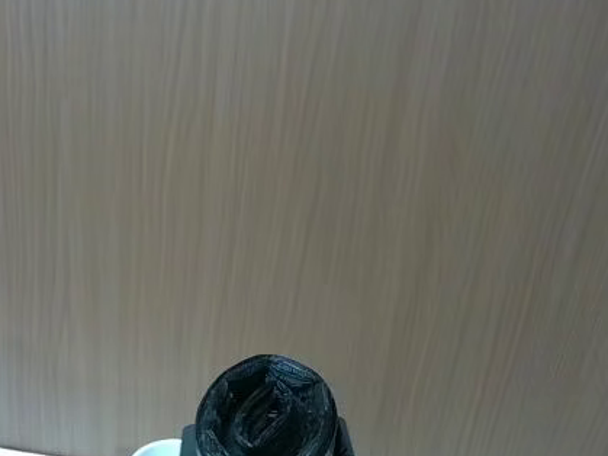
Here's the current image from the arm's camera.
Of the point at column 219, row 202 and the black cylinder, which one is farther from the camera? The point at column 219, row 202.
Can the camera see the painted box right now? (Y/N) N.
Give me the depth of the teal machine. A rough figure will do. Not found.
